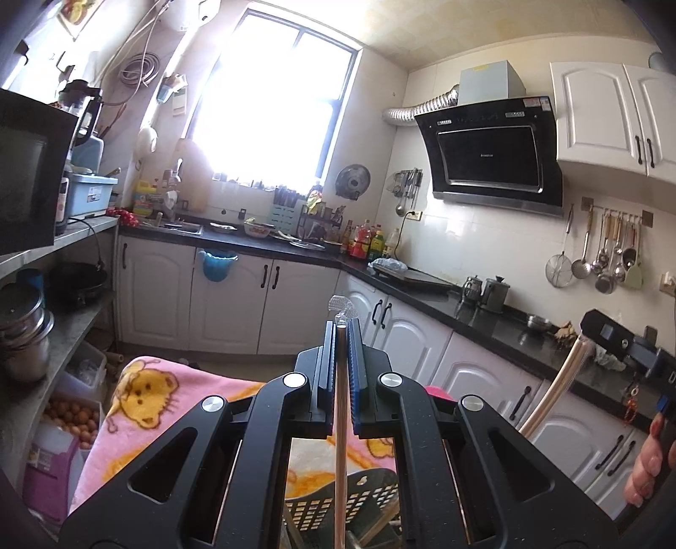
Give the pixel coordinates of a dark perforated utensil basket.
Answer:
(321, 501)

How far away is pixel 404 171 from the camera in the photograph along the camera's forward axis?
1.970 m

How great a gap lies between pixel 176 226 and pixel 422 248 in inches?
60.82

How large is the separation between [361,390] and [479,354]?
85.4cm

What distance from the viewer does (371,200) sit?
2139mm

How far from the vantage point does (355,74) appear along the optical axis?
1.827 meters

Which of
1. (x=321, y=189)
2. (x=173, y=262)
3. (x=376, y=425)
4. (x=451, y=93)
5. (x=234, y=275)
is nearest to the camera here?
(x=376, y=425)

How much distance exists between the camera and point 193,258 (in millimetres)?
1127

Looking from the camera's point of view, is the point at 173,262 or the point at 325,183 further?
the point at 325,183

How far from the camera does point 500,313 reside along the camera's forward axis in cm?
111.3

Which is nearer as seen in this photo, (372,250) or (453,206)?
(453,206)

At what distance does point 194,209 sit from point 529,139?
6.484ft

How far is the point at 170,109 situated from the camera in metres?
1.230

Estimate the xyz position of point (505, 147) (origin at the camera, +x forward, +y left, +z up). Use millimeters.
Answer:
(1005, -844, 614)

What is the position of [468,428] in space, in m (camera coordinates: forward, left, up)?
(0.053, -0.035, -0.042)

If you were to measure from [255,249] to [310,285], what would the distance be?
15.12 inches

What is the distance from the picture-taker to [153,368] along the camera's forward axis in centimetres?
41.2

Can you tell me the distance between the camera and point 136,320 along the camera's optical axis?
1.040m
